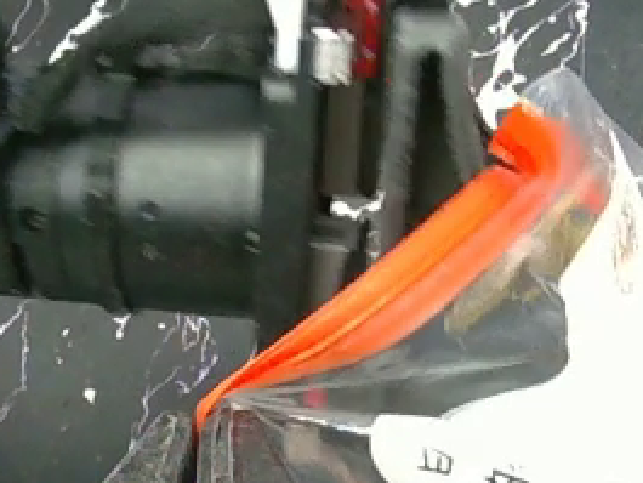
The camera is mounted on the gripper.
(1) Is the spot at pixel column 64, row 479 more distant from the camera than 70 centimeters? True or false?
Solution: false
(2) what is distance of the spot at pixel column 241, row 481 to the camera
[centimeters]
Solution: roughly 10.2 centimeters
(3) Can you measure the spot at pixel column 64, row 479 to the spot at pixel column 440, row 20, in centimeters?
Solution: roughly 29.2 centimeters
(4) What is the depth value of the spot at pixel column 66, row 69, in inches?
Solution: roughly 8.2 inches
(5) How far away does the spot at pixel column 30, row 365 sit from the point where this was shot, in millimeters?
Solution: roughly 412 millimeters
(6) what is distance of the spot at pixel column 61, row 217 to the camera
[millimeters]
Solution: roughly 201 millimeters
